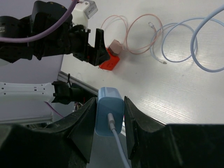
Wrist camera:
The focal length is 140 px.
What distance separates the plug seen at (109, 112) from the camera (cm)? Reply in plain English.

Seen from the camera, the plug seen at (109, 112) lies at a depth of 13.5 cm.

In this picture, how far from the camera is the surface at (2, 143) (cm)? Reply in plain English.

Seen from the camera, the surface at (2, 143) lies at a depth of 3.1 cm.

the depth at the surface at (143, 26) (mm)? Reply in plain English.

The surface at (143, 26) has a depth from the camera of 450 mm.

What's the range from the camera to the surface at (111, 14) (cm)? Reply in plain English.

Relative to the camera, the surface at (111, 14) sits at a depth of 56.2 cm.

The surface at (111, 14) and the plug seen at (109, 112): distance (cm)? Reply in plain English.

Measured point to point, the surface at (111, 14) and the plug seen at (109, 112) are 52.8 cm apart.

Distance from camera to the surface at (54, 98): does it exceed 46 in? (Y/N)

N

